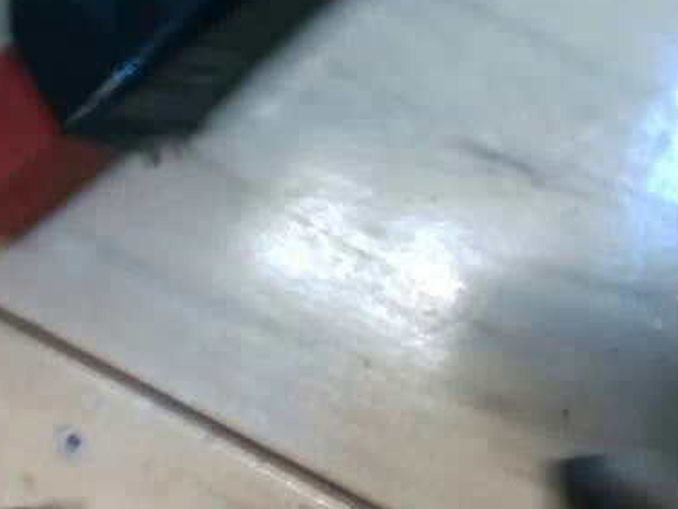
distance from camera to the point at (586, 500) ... 0.116 m
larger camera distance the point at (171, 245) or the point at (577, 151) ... the point at (171, 245)
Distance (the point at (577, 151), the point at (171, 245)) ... 0.072 m
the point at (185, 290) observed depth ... 0.195 m
